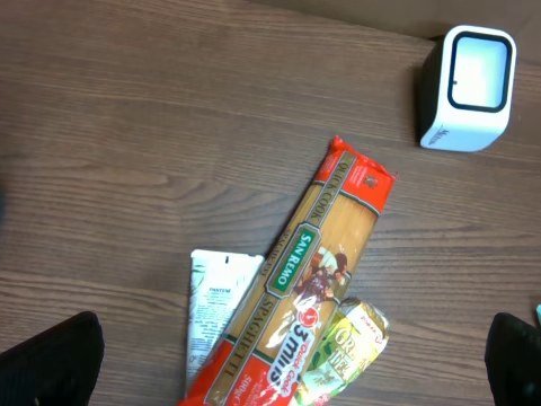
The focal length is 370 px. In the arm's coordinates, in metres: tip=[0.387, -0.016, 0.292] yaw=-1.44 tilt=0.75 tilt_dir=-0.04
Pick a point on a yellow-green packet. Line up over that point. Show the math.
Yellow-green packet: pixel (353, 343)
Where the gripper would land: (243, 315)
Offset right in the picture ≈ 0.103 m
Offset up in the picture ≈ -0.025 m
Picture right, in the arm's axes = (cos(yaw), sin(yaw)) = (cos(-1.44), sin(-1.44)) = (0.130, -0.991)
Picture up, in the arm's axes = (-sin(yaw), cos(yaw)) = (0.991, 0.130)
Move = offset right × picture right + offset up × picture up = 0.103 × (0.130, -0.991) + (-0.025) × (0.991, 0.130) = (-0.011, -0.105) m
Goal = tip + move = (0.387, -0.016) + (-0.011, -0.105) = (0.376, -0.121) m
Length of the move = √((-0.011)² + (-0.105)²) = 0.106 m
Lined up before the move (within 0.02 m)? 0.106 ≥ 0.02, so no
